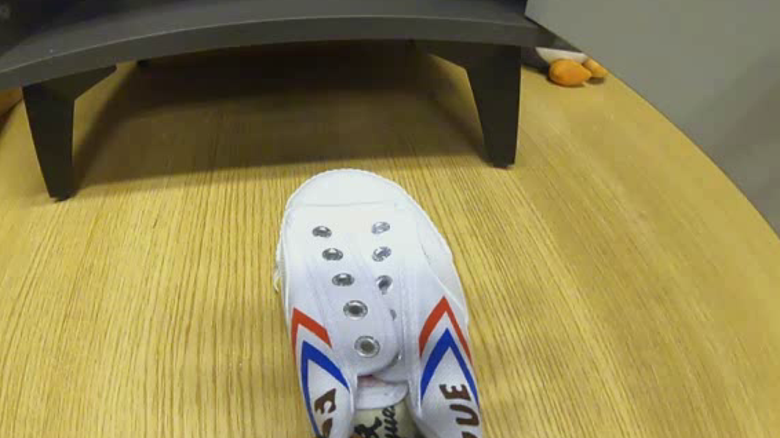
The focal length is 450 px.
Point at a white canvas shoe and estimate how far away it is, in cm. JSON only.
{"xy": [367, 283], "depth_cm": 15.6}
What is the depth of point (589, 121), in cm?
33.5
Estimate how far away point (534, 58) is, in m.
0.394
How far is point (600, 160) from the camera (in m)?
0.299
